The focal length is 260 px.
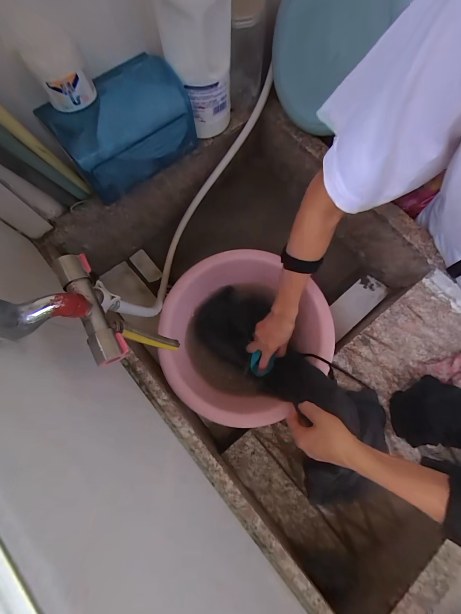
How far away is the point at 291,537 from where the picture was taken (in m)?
0.473

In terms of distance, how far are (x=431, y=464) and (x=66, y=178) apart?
69.8 cm

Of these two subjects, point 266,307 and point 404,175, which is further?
point 266,307

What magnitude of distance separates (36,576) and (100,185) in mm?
473

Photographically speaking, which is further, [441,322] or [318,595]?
[441,322]

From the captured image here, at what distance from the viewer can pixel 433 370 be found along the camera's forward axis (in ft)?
1.579

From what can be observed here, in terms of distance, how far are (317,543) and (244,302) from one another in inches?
18.43

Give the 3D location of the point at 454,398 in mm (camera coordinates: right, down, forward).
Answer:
(404, 165, 461)

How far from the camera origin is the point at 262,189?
0.706 metres

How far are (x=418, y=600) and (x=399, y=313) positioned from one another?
1.391ft

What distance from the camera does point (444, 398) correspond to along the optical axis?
46.4 centimetres

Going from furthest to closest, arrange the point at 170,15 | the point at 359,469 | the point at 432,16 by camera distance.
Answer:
the point at 170,15 → the point at 359,469 → the point at 432,16

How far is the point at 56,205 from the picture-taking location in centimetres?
46.1

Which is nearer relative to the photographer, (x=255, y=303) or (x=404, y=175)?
(x=404, y=175)

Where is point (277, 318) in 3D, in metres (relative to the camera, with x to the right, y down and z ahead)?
(0.092, 0.022, 0.503)

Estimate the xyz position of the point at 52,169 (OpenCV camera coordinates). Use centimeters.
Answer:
(-28.9, -22.4, 41.5)

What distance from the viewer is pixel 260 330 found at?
537 millimetres

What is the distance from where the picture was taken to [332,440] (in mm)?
346

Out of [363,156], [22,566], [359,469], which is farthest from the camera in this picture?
[359,469]

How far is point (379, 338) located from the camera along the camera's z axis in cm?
49.8

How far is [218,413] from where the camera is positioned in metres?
0.487

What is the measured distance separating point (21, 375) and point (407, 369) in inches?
22.80

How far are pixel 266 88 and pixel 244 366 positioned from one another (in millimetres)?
585
